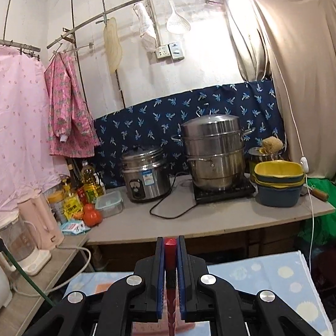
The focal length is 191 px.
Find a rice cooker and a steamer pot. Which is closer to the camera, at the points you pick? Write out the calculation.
Rice cooker: at (144, 174), depth ~ 93.2 cm
Steamer pot: at (214, 152), depth ~ 75.8 cm
Depths: 75.8 < 93.2
Answer: steamer pot
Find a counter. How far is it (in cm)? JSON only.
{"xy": [216, 213], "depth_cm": 76.6}
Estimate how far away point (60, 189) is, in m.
1.098
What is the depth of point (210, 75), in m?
1.038
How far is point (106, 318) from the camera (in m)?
0.050
